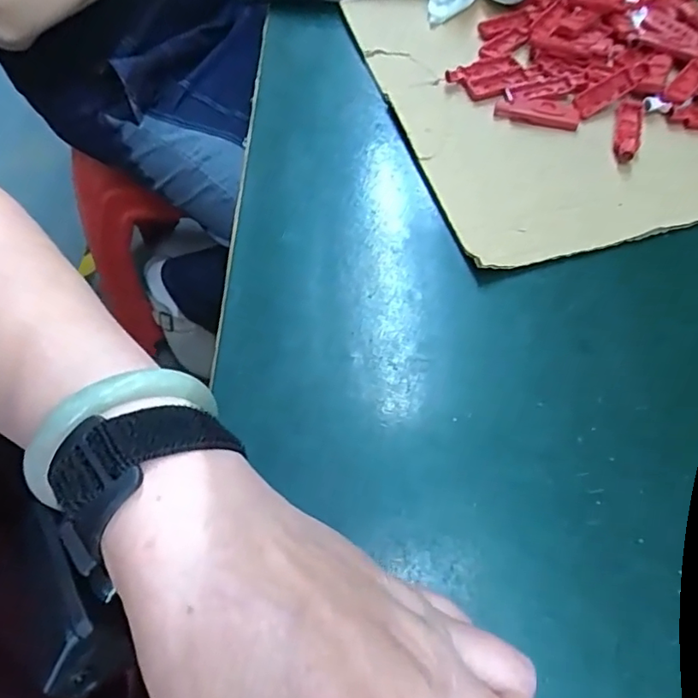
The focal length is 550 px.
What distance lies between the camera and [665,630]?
225 millimetres

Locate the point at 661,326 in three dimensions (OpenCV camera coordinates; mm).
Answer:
(169, -12, 299)

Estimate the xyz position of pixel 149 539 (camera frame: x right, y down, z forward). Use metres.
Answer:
(-0.059, 0.056, 0.163)

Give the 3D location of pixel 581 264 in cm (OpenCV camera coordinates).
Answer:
(13.4, -4.9, 32.0)

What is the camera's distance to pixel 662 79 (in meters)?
0.38

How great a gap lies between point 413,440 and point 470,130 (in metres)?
0.23

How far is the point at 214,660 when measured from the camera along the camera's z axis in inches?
5.95

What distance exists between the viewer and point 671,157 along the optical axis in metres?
0.36

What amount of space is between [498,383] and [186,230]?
2.019 ft

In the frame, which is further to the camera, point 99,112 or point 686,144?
point 99,112

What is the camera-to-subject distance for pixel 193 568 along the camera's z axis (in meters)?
0.16

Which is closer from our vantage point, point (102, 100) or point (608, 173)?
point (608, 173)

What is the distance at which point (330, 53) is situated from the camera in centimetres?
43.5

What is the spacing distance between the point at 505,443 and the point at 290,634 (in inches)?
5.87

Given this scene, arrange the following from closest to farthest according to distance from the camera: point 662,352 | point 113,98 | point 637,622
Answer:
1. point 637,622
2. point 662,352
3. point 113,98

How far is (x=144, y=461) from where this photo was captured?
17.3 centimetres

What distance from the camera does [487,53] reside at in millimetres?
413

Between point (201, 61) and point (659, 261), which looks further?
point (201, 61)

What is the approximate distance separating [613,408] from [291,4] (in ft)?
1.38

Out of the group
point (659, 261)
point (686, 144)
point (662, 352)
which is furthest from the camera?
point (686, 144)

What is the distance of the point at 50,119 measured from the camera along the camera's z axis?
68.7 centimetres

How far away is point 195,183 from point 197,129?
0.199 ft

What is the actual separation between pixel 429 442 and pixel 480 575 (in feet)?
0.21
